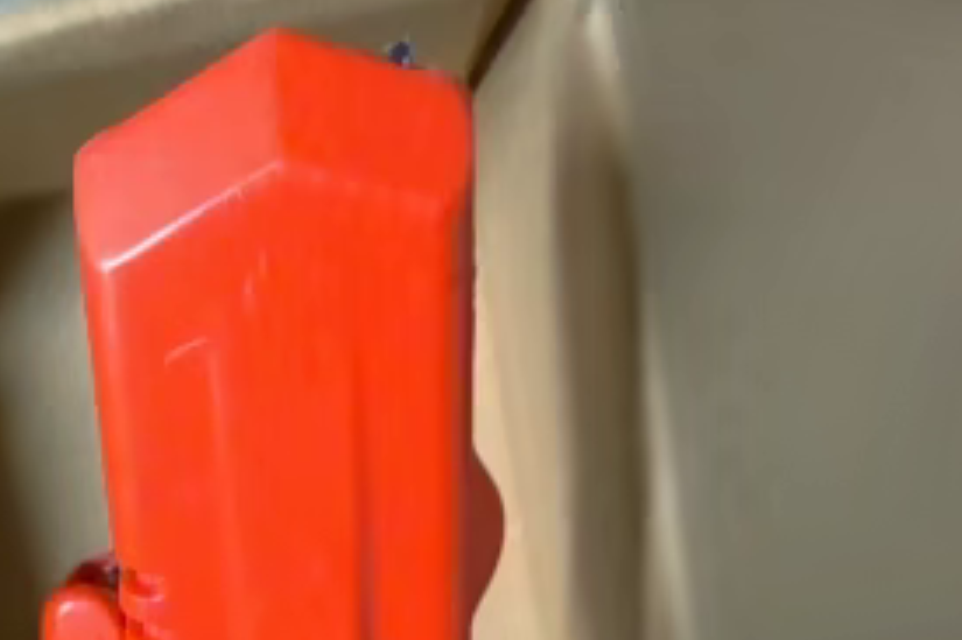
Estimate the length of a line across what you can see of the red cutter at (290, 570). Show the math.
Actual span ≈ 2.6 cm
Opposite edges: (118, 558), (481, 584)
Apparent span = √((481 - 118)² + (584 - 558)²) = 364 px
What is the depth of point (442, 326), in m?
0.074
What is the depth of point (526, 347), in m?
0.195
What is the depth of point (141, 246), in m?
0.072
